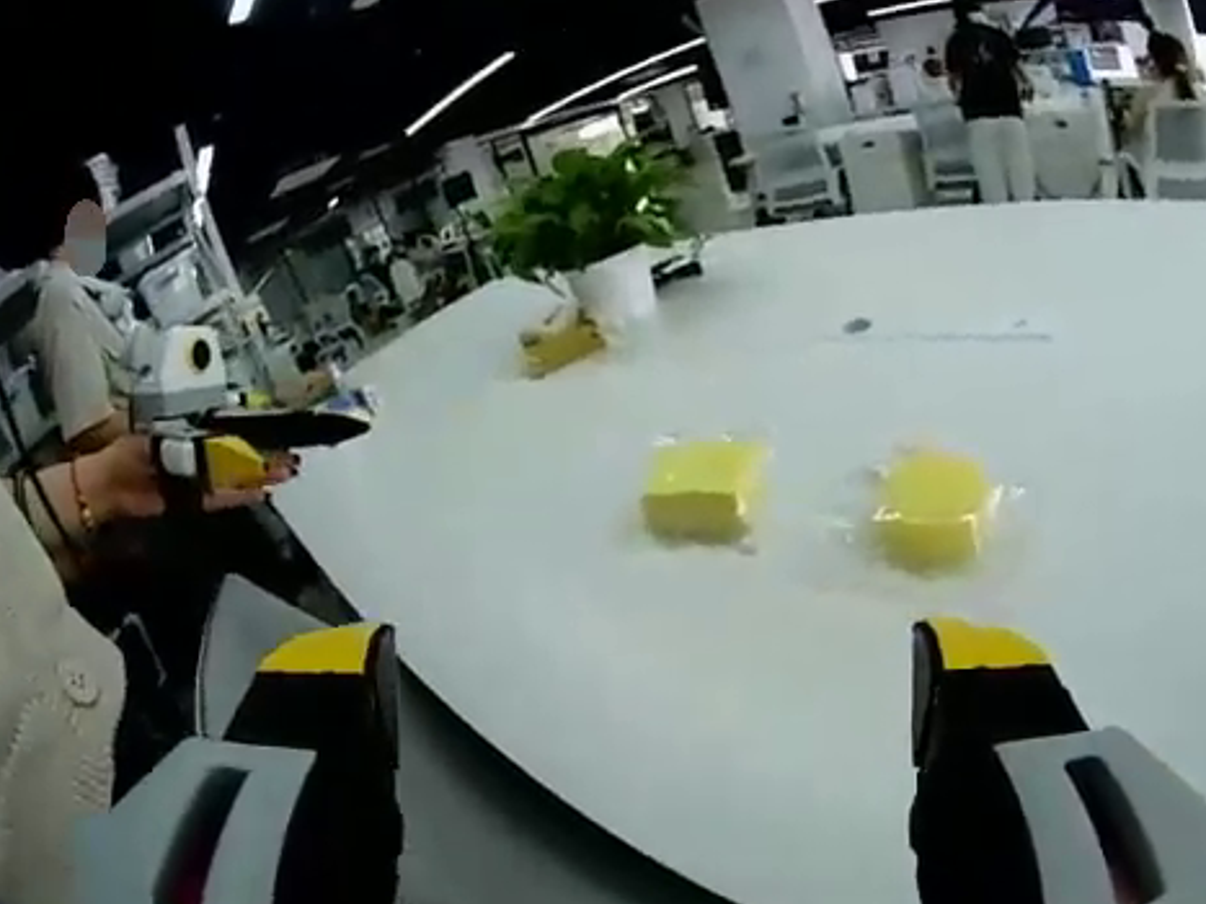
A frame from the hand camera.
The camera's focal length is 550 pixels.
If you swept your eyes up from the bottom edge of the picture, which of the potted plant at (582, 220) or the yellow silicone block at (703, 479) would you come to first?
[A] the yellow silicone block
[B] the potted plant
A
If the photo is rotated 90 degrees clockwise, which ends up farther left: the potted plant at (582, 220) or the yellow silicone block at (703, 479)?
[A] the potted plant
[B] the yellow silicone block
B
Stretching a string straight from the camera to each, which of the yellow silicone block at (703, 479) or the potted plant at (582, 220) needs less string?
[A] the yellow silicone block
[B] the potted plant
A
